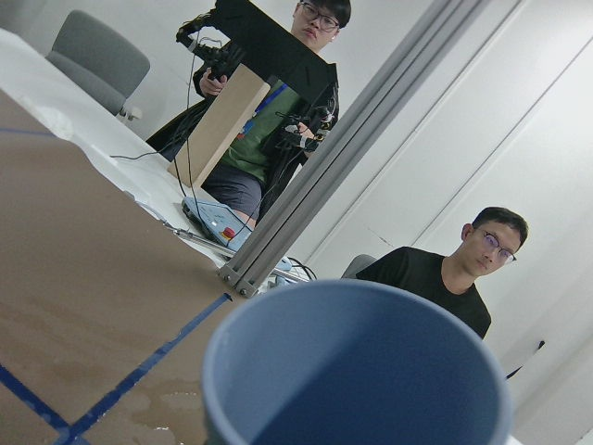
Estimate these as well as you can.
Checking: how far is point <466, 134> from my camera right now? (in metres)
2.418 metres
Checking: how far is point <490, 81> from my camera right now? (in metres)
2.370 metres
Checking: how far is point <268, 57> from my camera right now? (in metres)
1.245 metres
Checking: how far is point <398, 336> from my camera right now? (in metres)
0.156 metres
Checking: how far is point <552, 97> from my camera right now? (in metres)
2.333 metres
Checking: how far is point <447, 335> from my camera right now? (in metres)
0.143 metres
